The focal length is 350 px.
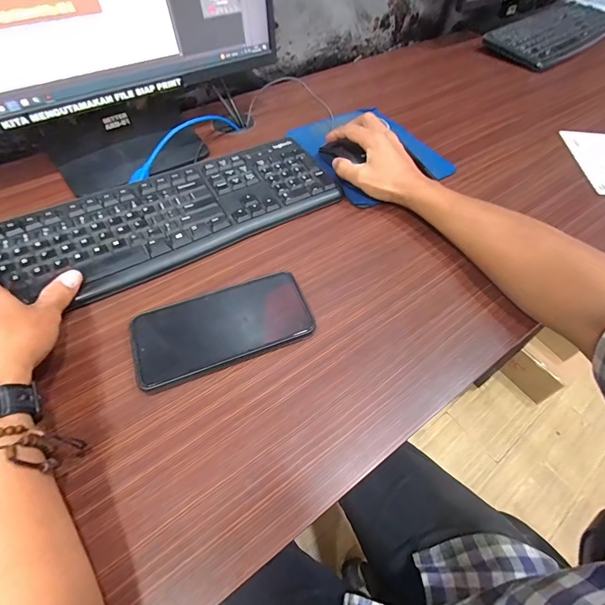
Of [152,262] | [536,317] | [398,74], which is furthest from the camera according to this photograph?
[398,74]

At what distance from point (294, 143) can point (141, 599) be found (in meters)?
0.513

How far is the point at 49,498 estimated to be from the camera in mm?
223

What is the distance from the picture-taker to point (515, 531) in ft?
1.596

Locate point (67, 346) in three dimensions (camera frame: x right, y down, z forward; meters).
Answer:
(-0.218, 0.040, 0.333)

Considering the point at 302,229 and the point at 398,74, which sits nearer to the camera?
the point at 302,229

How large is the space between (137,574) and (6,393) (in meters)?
0.146

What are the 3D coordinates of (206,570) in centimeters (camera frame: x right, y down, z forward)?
(-6.3, 17.7, 24.0)

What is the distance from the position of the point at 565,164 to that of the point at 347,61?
1.623 ft

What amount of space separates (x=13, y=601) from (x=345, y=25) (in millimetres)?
888

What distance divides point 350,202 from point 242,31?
292mm

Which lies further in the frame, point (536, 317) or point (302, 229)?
point (302, 229)

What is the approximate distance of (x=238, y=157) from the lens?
1.539ft

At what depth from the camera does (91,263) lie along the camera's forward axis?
0.364 meters

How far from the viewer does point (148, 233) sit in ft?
1.280

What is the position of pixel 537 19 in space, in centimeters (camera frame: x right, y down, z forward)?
(53.9, -64.8, 74.2)

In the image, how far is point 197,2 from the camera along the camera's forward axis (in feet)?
1.389

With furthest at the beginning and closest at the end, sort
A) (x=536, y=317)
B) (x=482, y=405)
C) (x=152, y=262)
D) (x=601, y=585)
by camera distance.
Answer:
(x=482, y=405)
(x=152, y=262)
(x=536, y=317)
(x=601, y=585)

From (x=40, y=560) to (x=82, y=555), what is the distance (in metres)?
0.030

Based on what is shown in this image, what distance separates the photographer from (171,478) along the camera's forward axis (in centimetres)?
27.0

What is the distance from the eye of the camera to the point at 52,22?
0.369 metres

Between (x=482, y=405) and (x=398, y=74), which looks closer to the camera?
(x=398, y=74)

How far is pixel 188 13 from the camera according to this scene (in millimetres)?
425
